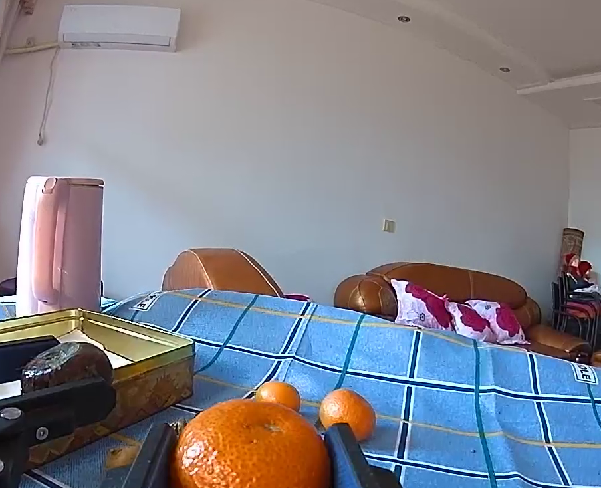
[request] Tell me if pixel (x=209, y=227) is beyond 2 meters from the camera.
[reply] Yes
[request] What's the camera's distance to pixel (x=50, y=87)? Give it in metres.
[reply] ~2.20 meters
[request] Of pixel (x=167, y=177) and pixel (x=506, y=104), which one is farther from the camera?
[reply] Pixel (x=506, y=104)
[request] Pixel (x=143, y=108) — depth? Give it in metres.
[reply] ~2.44 meters
